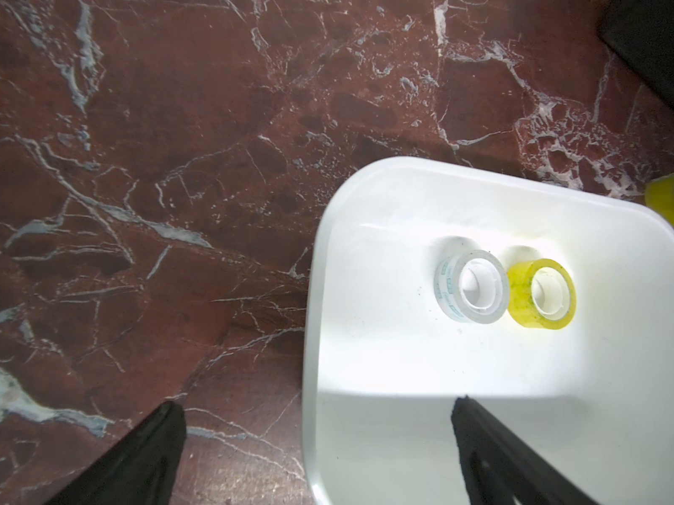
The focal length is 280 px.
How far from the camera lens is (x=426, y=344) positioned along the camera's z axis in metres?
0.202

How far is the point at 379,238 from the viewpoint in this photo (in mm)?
201

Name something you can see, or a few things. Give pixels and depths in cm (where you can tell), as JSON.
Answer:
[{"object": "tub", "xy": [351, 209]}, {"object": "yellow-tinted roll", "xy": [518, 298], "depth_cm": 21.8}, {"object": "grey-white roll", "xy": [446, 280], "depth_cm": 20.4}]

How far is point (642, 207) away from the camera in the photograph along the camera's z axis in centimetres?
20.9

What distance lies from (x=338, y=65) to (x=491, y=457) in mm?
230

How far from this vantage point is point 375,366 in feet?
0.618

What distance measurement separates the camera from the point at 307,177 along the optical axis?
0.637 feet

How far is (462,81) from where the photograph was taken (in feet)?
0.809

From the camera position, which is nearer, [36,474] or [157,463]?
[157,463]

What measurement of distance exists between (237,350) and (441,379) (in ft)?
0.453

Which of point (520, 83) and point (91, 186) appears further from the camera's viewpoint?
point (520, 83)

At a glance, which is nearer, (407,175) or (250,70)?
(407,175)

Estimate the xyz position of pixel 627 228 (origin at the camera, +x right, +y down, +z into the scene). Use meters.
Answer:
(0.209, -0.016, 0.220)

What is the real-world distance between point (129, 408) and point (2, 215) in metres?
0.118

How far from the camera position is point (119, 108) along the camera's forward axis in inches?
6.42

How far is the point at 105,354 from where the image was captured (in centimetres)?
14.6

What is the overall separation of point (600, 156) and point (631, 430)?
218 millimetres

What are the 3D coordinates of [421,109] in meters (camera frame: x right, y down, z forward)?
(0.066, -0.107, 0.230)
